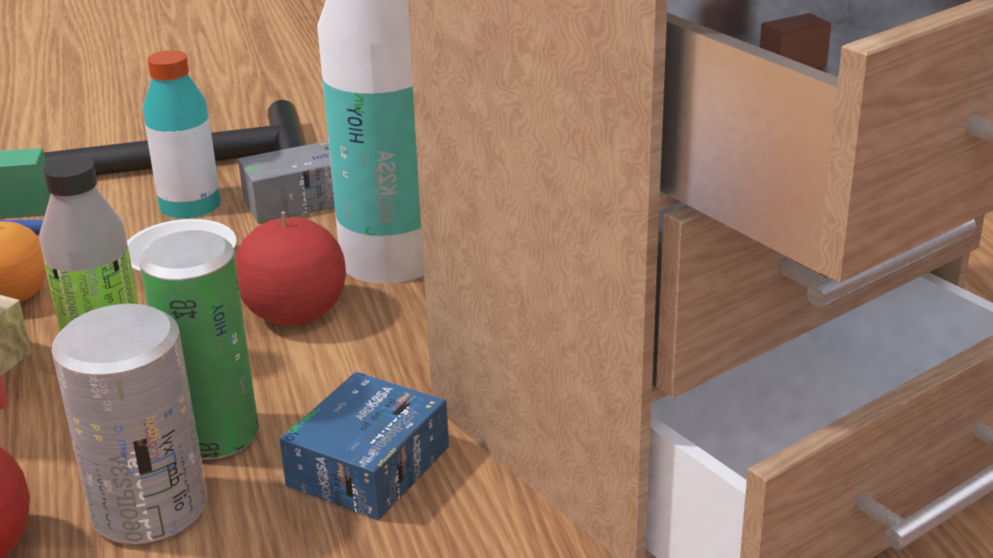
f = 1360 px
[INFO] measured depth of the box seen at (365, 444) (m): 0.773
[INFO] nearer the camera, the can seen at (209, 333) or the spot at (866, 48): spot at (866, 48)
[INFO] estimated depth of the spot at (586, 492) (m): 0.743
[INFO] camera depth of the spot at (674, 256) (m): 0.629
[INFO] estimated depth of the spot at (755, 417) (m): 0.830
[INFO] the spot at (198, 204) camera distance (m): 1.092
